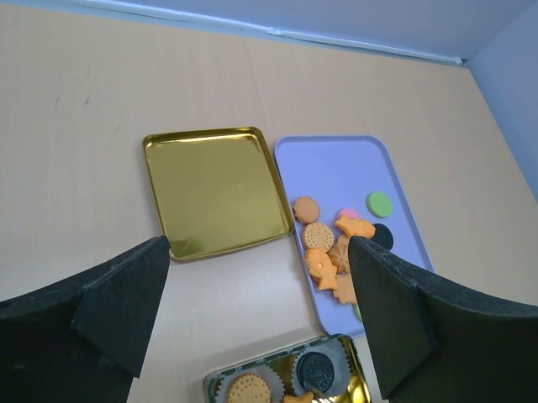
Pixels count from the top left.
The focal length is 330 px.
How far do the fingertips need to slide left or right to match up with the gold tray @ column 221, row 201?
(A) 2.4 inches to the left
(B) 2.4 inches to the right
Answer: (A)
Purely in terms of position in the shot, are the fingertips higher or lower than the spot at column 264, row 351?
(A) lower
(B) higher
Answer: (B)
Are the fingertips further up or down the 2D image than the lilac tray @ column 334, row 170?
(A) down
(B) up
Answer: (A)
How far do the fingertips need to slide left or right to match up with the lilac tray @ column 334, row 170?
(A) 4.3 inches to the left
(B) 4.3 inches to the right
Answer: (B)
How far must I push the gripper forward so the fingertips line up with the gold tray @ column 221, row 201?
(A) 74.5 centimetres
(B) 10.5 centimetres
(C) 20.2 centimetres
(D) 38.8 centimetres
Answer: (C)
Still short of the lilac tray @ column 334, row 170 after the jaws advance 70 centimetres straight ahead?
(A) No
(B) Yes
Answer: (A)
